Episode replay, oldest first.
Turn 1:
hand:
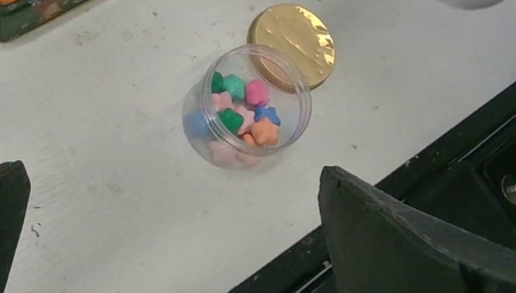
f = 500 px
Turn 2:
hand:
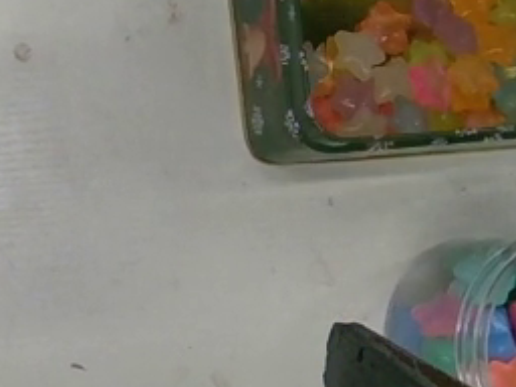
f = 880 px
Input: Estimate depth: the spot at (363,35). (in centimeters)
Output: The camera is 35.5 centimeters from the spot at (363,35).
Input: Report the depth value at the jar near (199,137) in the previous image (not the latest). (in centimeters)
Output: Approximately 38.1 centimeters.
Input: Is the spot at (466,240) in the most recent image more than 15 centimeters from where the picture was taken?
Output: Yes.
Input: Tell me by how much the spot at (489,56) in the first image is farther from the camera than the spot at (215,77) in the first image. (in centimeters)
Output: Just about 19.8 centimeters.
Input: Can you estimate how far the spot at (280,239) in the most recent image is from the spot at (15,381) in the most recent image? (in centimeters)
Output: 11.6 centimeters or so.
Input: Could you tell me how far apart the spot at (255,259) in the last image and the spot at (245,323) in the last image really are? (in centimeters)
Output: About 2.5 centimeters, straight-line.
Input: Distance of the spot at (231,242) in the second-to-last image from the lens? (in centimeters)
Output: Somewhere near 38.5 centimeters.
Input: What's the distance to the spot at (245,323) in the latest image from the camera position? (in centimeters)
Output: About 33.6 centimeters.
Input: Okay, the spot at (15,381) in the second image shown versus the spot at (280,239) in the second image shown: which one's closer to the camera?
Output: Pretty sure it's the spot at (15,381) in the second image shown.
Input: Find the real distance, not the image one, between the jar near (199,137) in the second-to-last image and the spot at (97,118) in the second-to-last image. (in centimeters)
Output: That's roughly 7.9 centimeters.
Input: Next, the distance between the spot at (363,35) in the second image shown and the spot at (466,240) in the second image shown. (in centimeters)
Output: 9.5 centimeters or so.
